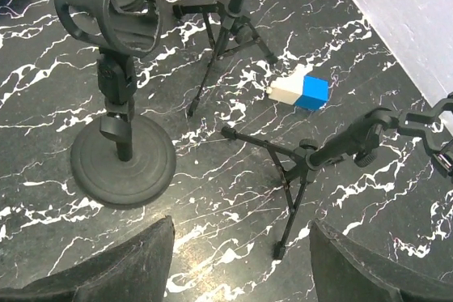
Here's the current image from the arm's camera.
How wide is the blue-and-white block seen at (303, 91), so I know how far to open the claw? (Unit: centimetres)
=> 8.1 cm
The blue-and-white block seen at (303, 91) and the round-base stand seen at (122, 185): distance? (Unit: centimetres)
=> 26.7 cm
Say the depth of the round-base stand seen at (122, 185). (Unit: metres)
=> 0.364 m
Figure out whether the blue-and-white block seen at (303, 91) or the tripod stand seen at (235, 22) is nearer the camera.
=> The tripod stand
